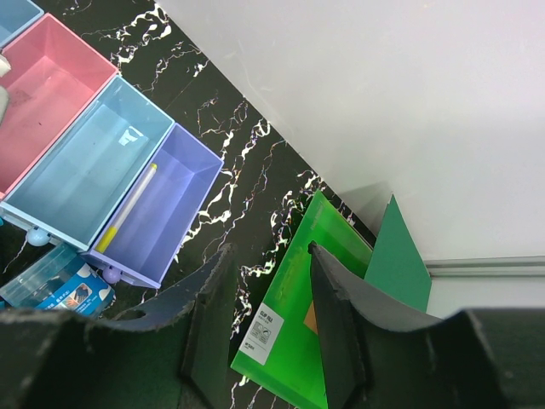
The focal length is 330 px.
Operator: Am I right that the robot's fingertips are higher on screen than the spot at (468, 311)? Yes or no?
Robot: yes
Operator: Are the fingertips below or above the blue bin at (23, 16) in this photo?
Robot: below
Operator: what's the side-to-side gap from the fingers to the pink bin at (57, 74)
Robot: left: 9.5 inches
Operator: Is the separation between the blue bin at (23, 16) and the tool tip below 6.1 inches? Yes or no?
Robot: no
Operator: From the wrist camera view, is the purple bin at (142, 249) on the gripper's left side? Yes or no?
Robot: yes
